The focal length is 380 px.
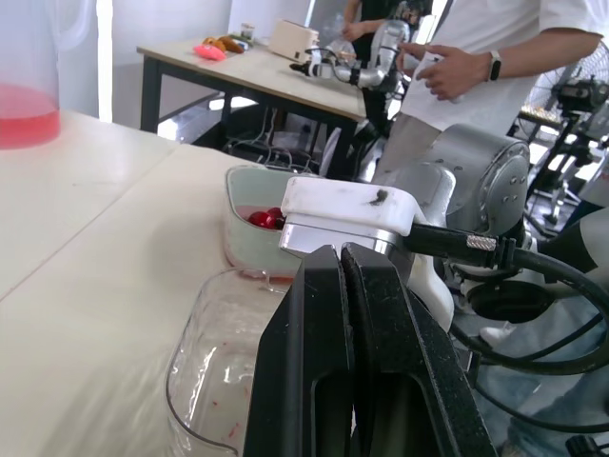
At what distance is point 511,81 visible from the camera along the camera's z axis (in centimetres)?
89.9

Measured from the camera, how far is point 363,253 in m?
0.08

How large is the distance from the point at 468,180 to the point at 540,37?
0.85 metres

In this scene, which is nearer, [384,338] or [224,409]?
[384,338]

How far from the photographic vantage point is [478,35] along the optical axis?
0.94m

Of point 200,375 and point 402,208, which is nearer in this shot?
point 402,208

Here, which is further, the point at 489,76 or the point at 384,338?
the point at 489,76

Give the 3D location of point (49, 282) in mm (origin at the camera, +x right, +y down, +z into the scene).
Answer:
(-233, 48, 337)

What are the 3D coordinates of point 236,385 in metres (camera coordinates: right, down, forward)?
(-0.054, 0.123, 0.294)

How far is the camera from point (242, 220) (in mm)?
378

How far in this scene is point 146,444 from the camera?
9.49 inches

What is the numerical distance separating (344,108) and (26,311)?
1.10m

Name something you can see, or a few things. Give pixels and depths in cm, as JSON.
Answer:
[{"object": "person", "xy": [495, 56], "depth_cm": 82.5}]

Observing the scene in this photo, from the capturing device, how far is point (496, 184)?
0.22 m

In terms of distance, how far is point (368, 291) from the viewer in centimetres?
6.8

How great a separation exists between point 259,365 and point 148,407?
9.59 inches

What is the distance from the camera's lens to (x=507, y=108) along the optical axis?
92.6 cm

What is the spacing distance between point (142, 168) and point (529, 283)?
51.4cm
